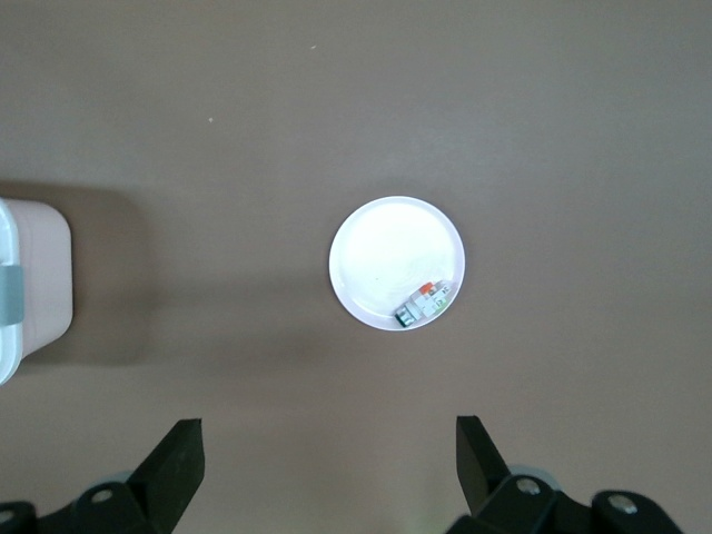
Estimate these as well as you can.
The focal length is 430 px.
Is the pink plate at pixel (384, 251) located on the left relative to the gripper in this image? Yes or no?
No

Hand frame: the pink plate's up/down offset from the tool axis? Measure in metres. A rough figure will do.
Up: 0.03 m

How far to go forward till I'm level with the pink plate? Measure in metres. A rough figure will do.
0.44 m

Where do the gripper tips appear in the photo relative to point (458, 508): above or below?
Above

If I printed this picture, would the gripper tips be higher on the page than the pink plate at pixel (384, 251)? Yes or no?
No

